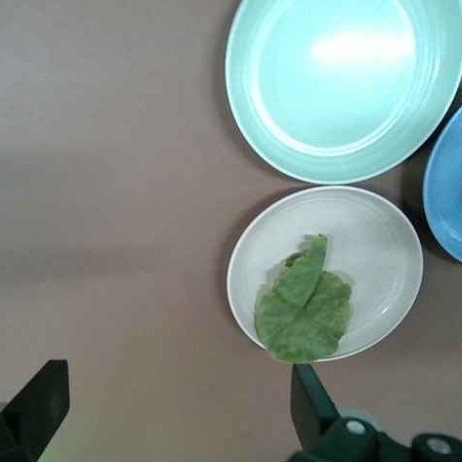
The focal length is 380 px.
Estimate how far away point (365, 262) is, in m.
0.398
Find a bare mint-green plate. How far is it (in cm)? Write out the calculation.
Pixel: (341, 85)
Endpoints: (228, 91), (455, 91)
Size in pixels = 455 - 228 = 227 px
Physical size: about 19.3 cm
Distance = focal length * physical size / size in pixels = 380 * 19.3 / 227 = 32.3 cm
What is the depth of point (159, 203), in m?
0.384
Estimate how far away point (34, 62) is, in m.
0.338
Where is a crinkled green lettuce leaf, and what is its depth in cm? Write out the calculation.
Pixel: (304, 313)
Endpoints: (256, 329), (347, 283)
Size in pixels = sqrt((347 - 256)^2 + (329 - 283)^2) = 102 px
Physical size: about 10.8 cm
Distance = focal length * physical size / size in pixels = 380 * 10.8 / 102 = 40.2 cm
